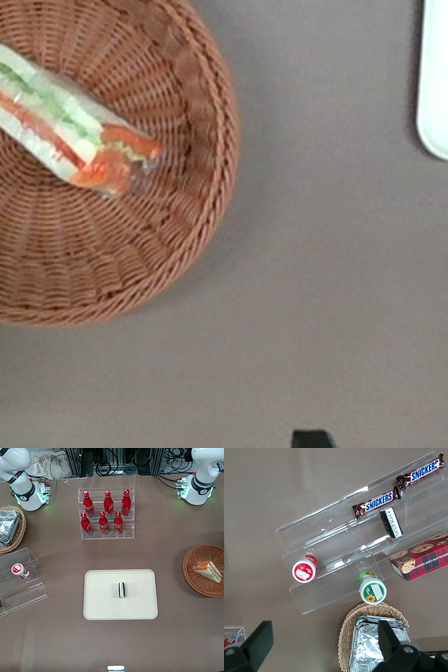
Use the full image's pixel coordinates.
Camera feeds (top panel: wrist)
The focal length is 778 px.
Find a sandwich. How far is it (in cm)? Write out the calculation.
Location: (62, 119)
Edges: (36, 158), (80, 93)
Span in pixels = √((80 - 36)² + (158 - 93)²) = 78 px
Physical span ≈ 5.3 cm
Distance = focal length · physical span / span in pixels = 778 · 5.3 / 78 = 52.9 cm
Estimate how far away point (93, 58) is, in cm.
60.2
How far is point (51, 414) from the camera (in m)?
0.68
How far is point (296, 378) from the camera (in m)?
0.67
